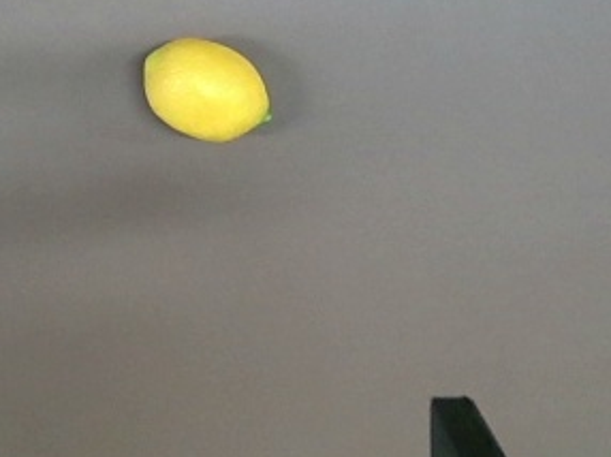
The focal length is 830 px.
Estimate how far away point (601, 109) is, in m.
0.572
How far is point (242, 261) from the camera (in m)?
0.607
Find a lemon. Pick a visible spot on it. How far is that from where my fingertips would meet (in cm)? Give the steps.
Where the fingertips would meet: at (190, 411), depth ≈ 16.4 cm
Lemon: at (204, 86), depth ≈ 53.0 cm
Forward = object depth - fingertip depth = 53.0 - 16.4 = 36.6 cm
Right of the fingertips ≈ -1.5 cm
Down from the fingertips ≈ -7.5 cm
Straight-line distance = sqrt(forward^2 + right^2 + down^2) = sqrt(36.6^2 + (-1.5)^2 + (-7.5)^2) = 37.4 cm
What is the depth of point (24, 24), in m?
0.578
